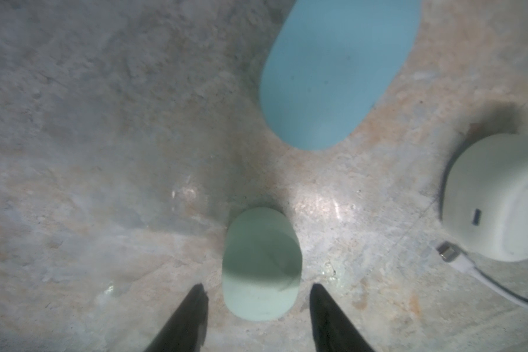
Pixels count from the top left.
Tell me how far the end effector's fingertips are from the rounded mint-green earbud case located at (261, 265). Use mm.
13
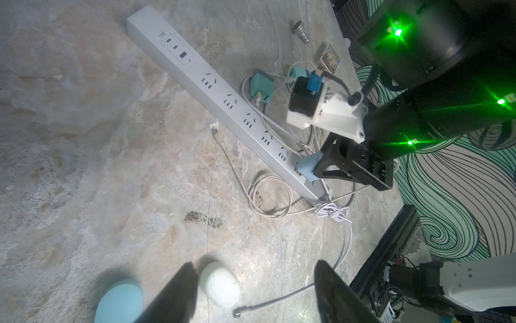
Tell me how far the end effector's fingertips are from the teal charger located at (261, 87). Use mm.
304
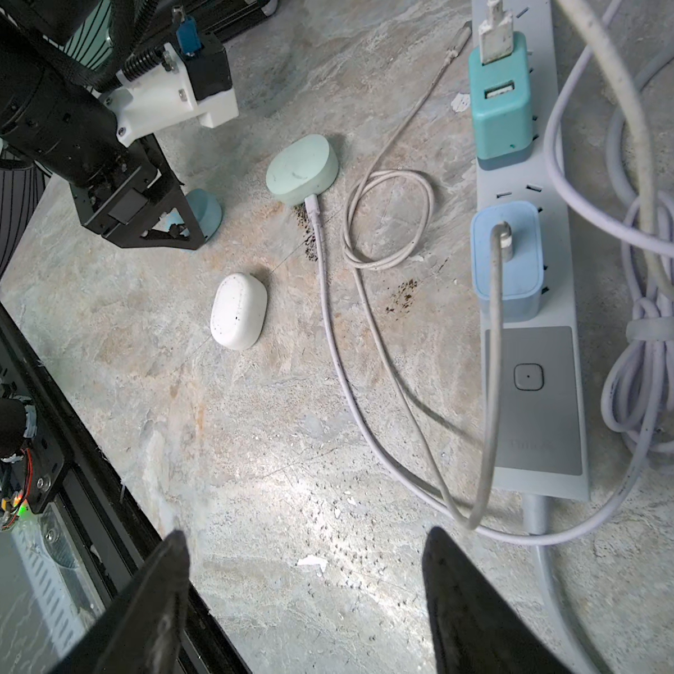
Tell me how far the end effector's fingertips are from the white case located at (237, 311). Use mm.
218
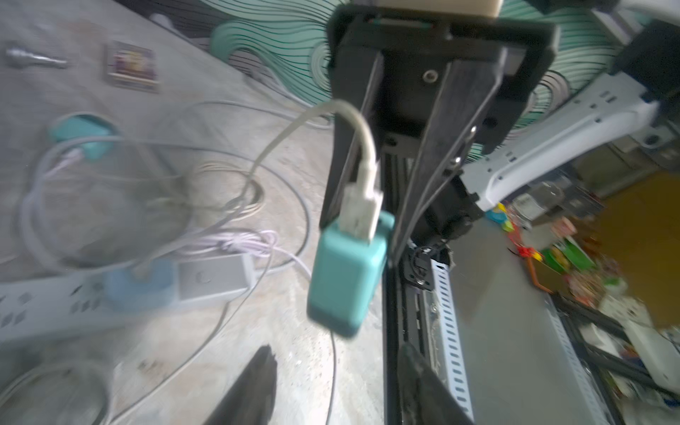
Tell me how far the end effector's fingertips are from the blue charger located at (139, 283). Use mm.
191
